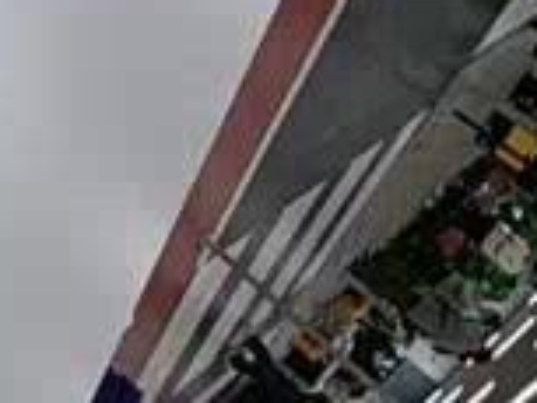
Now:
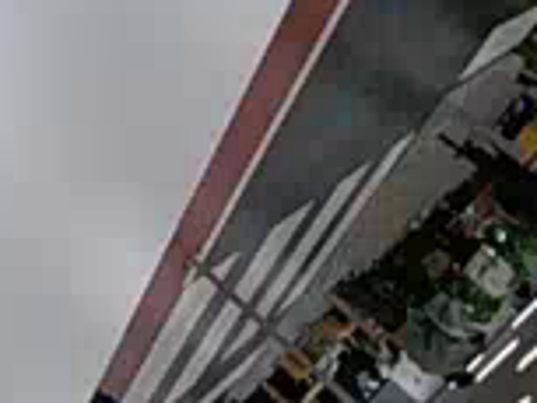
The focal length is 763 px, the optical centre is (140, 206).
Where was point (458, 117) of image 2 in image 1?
[472, 92]
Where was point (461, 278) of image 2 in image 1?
[476, 256]
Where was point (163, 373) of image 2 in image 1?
[178, 353]
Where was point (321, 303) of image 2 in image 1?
[335, 282]
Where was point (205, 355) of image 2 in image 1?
[220, 335]
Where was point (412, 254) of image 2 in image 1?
[427, 232]
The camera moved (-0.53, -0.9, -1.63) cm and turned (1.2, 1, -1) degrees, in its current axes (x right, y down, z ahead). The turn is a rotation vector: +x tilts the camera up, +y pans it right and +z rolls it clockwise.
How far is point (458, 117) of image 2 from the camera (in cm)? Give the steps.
Same point in image 1: (472, 92)
Lens distortion: small
Corrected for the turn = (472, 92) rotated by (-1.2, -1, 1) degrees = (457, 115)
Parallax in y = 115 - 117 = -2 px, too small to triangulate
Depth by eye ~ 699.5 cm
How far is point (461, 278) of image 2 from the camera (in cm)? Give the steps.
Same point in image 1: (476, 256)
Lens distortion: small
Corrected for the turn = (476, 256) rotated by (-1.2, -1, 1) degrees = (460, 277)
Parallax in x = 460 - 461 = -1 px, too small to triangulate
Depth by eye ~ 887.6 cm
